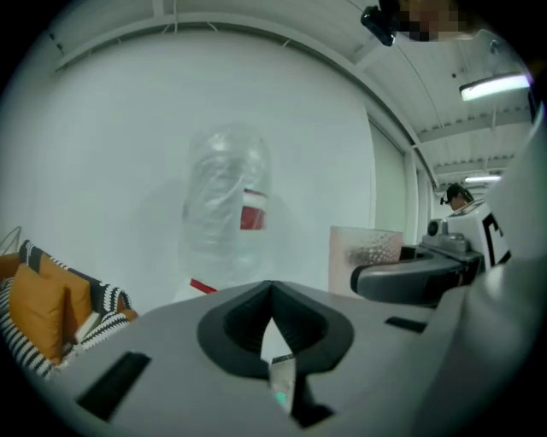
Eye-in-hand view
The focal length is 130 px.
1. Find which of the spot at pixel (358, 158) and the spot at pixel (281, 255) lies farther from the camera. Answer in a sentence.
Seen from the camera, of the spot at pixel (358, 158) and the spot at pixel (281, 255) the further one is the spot at pixel (358, 158).
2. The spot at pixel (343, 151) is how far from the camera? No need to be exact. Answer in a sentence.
Seen from the camera, the spot at pixel (343, 151) lies at a depth of 77 centimeters.
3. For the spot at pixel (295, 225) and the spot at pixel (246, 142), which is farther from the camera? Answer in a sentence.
Of the spot at pixel (295, 225) and the spot at pixel (246, 142), the one farther from the camera is the spot at pixel (295, 225).
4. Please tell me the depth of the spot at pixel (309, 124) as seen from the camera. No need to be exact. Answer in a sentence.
The distance from the camera to the spot at pixel (309, 124) is 67 centimeters.
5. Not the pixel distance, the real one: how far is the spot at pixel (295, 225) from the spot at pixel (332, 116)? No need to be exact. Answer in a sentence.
The spot at pixel (332, 116) lies at a distance from the spot at pixel (295, 225) of about 85 centimeters.
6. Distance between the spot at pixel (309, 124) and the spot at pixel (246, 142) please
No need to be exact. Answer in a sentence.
Taking depth into account, the spot at pixel (309, 124) and the spot at pixel (246, 142) are 60 centimeters apart.
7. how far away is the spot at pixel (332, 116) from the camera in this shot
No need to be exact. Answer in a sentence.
The estimated depth of the spot at pixel (332, 116) from the camera is 74 centimeters.
